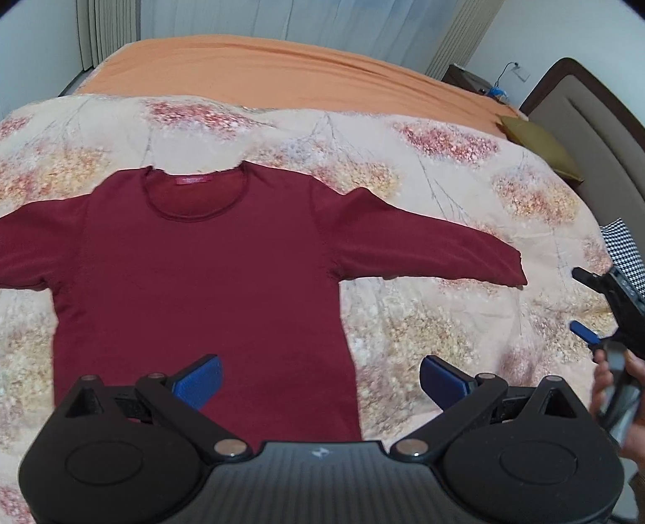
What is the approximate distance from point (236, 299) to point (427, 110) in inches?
41.27

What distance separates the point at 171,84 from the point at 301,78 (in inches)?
17.06

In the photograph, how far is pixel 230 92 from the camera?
79.3cm

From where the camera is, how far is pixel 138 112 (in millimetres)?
460

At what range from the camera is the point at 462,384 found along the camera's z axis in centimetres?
9.2

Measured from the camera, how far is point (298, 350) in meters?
0.368

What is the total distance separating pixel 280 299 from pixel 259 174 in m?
0.211

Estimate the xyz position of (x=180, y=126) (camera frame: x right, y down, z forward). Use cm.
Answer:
(-25.1, -24.6, 47.3)

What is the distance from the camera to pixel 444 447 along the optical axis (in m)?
0.058

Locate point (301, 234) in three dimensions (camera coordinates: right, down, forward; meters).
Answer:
(-0.029, -0.040, 0.440)

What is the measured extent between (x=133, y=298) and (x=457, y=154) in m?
0.707

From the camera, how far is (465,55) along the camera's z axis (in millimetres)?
2015

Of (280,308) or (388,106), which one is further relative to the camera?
(388,106)

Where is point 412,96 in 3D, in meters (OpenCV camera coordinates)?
(0.358, -0.665, 1.073)

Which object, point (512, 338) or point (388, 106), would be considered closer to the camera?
point (512, 338)

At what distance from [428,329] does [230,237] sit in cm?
31.3

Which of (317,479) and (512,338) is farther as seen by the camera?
(512,338)

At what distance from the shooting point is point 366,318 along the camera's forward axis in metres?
0.412

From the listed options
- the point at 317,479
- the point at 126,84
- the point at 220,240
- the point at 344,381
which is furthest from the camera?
the point at 126,84

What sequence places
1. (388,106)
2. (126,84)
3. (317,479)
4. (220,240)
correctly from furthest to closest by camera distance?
(388,106)
(126,84)
(220,240)
(317,479)

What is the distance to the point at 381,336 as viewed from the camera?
39.9 cm

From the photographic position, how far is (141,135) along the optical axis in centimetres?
45.3

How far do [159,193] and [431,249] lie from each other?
446mm
